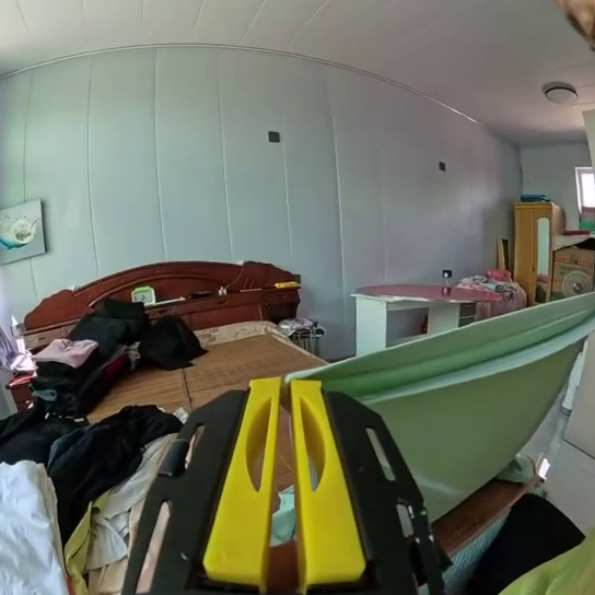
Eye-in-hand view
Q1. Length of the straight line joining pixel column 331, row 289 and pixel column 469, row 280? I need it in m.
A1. 1.70 m

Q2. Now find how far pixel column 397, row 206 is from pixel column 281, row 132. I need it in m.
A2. 1.36 m

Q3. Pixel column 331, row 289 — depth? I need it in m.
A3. 2.90 m

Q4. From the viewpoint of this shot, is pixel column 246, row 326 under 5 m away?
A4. yes

